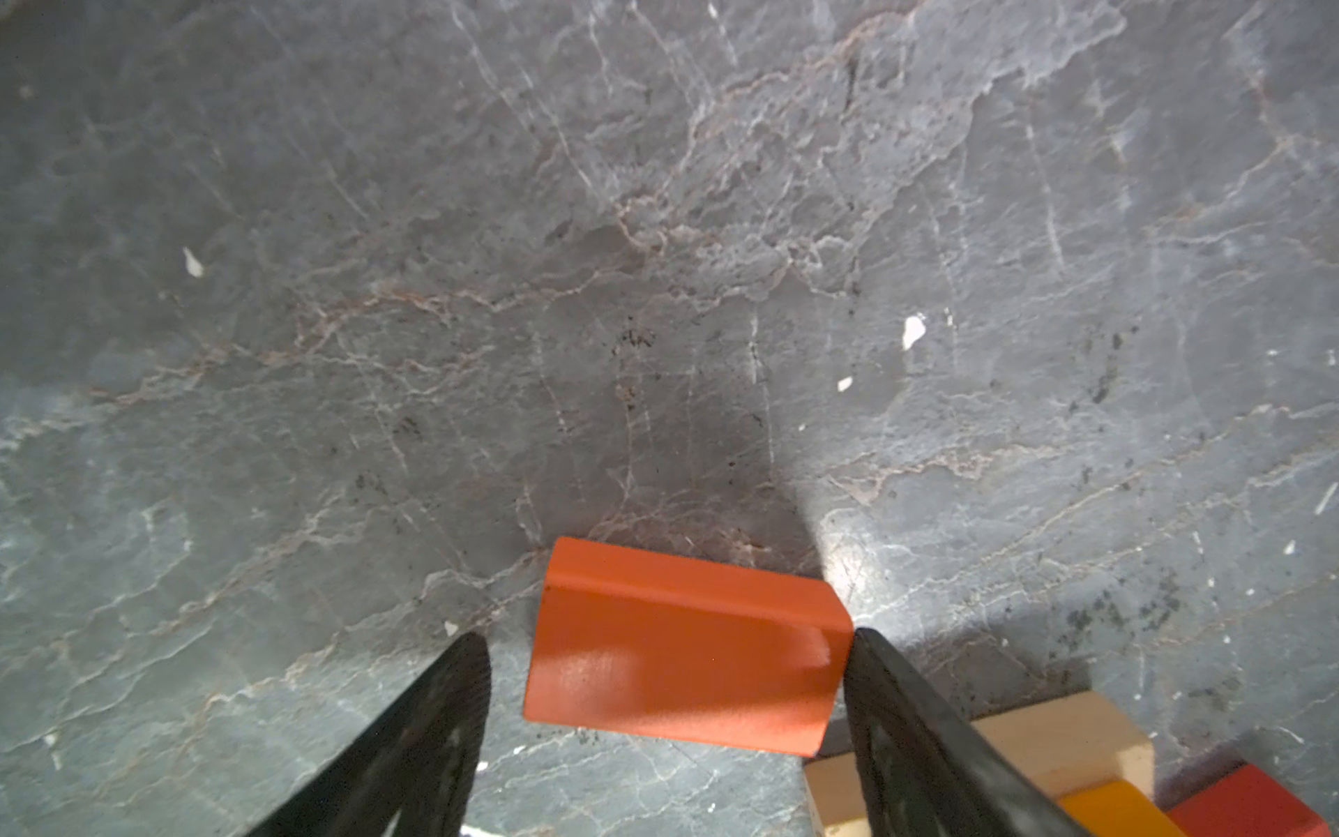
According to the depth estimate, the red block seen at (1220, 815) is 120 mm from the camera.
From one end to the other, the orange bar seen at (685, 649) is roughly 59 mm.
